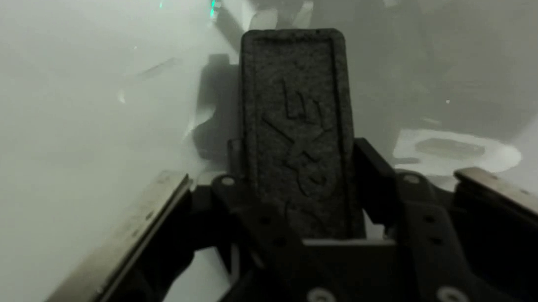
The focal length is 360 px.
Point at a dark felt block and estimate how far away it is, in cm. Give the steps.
Location: (294, 73)
Edges: (245, 140), (352, 129)
Span in pixels = √((352 - 245)² + (140 - 129)²) = 108 px
Real span ≈ 4.7 cm
Depth = focal length × real span / span in pixels = 360 × 4.7 / 108 = 15.7 cm
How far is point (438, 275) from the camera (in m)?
0.075
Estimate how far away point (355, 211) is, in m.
0.147
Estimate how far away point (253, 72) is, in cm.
16.4
